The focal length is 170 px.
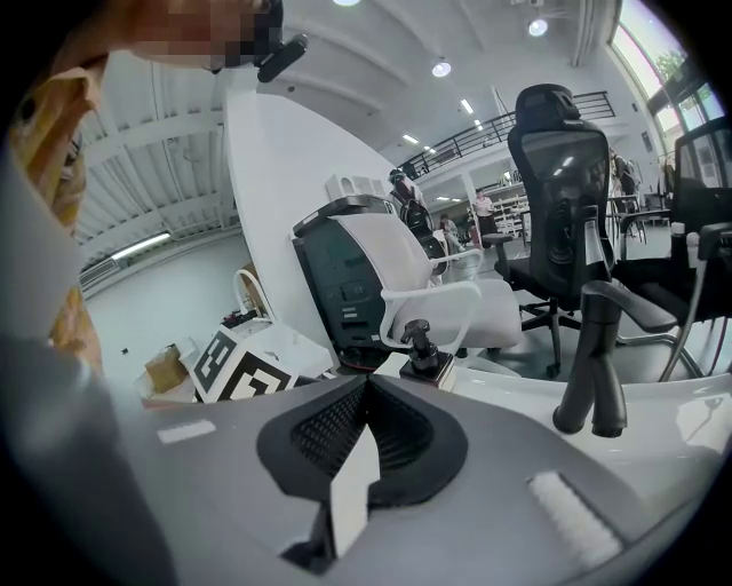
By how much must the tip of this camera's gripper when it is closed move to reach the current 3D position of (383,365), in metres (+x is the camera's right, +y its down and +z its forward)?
(0.044, 0.116, 0.266)

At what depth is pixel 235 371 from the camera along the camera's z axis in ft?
0.373

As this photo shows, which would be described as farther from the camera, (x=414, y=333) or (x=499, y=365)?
(x=499, y=365)

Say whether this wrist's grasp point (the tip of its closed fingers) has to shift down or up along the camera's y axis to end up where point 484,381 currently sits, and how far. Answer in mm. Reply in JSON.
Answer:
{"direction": "down", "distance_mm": 95}

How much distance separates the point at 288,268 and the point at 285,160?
5.796 feet

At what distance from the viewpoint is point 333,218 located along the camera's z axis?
0.585 meters

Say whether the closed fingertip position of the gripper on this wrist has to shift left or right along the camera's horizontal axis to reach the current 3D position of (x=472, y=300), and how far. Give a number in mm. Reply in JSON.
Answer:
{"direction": "right", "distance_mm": 251}

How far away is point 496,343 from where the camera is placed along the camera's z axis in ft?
1.319

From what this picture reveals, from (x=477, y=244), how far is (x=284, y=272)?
16.070 ft

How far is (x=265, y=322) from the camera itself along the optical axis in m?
1.185

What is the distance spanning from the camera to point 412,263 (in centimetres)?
73.7

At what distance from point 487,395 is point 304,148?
296.6 centimetres

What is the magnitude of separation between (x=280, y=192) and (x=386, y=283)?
0.961 meters

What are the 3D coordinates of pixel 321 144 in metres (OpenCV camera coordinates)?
(-0.692, -2.234, 2.126)

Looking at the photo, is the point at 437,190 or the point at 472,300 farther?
the point at 437,190

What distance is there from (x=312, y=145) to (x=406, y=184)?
5.272 feet

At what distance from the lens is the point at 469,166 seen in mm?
3663

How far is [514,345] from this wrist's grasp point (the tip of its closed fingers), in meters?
0.511

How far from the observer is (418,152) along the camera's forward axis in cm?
464.5

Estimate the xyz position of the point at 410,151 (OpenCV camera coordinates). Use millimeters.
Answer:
(1413, -4623, 4724)

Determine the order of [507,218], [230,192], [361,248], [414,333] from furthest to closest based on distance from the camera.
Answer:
[507,218]
[230,192]
[361,248]
[414,333]

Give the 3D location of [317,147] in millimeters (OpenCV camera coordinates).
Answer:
(-741, -2138, 2071)

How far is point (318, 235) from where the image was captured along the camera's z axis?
37.05 inches

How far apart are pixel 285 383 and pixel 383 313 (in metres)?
0.766

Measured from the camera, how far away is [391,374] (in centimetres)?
33.5

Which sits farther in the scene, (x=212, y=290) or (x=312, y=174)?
(x=212, y=290)

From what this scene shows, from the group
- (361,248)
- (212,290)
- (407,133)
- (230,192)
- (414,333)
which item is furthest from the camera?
(407,133)
